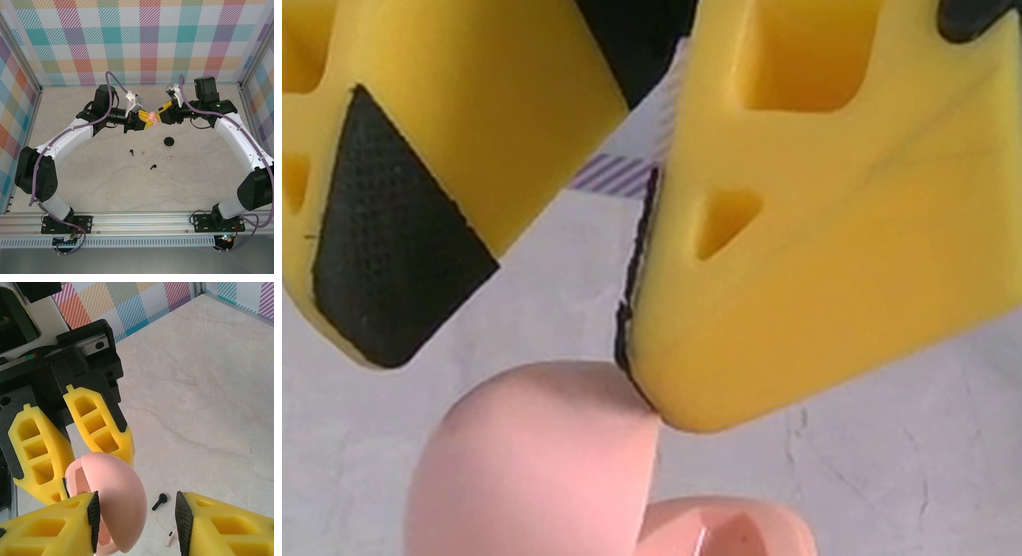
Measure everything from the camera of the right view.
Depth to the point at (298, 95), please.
9.9 centimetres
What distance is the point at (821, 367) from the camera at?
8.6 centimetres
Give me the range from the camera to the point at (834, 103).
8.6 centimetres
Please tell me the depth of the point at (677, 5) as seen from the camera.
15.5 centimetres
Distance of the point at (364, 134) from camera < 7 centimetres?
no
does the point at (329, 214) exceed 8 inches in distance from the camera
no
